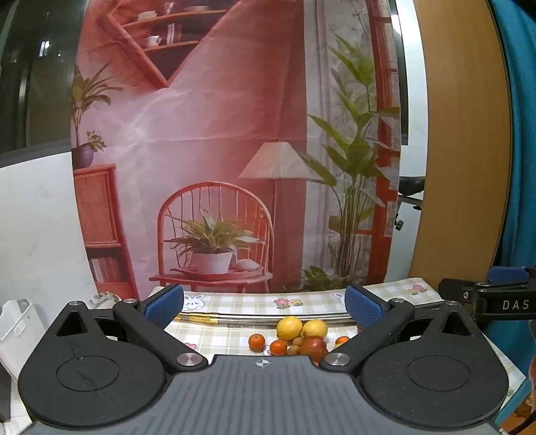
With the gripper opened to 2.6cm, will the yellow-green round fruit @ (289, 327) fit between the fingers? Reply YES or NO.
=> NO
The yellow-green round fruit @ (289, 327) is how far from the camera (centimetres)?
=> Approx. 53.2cm
